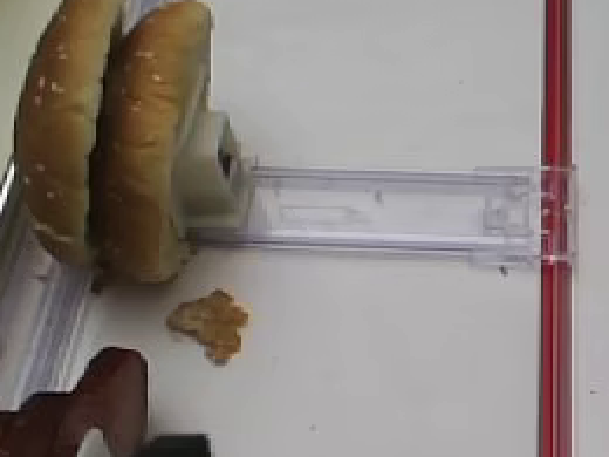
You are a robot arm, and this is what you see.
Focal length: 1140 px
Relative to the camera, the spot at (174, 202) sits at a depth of 0.368 meters.
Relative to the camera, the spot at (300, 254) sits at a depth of 0.398 meters.
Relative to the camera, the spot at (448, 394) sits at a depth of 0.362 meters.
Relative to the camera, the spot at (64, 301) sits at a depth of 0.400 meters.
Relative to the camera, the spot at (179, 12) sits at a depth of 0.364 meters.
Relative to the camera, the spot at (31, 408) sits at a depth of 0.323 meters.
